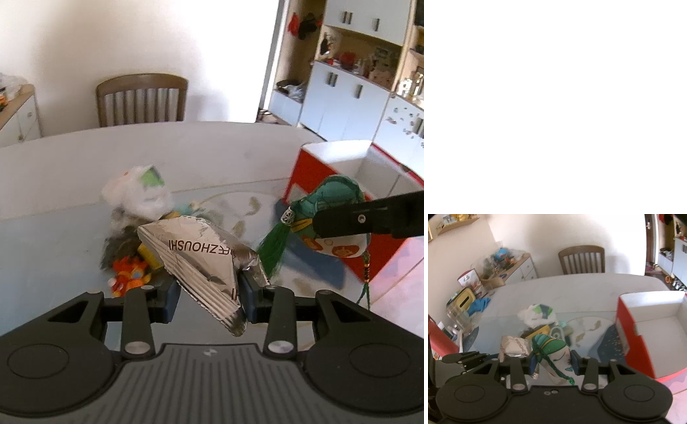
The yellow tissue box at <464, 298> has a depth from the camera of sixty-one centimetres.
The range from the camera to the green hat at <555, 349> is thirteen centimetres.
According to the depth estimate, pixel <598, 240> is ninety-three centimetres from the camera.
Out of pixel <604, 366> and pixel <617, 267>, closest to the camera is pixel <604, 366>.
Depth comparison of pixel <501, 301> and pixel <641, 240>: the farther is pixel <641, 240>.
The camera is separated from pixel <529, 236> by one hundred centimetres.
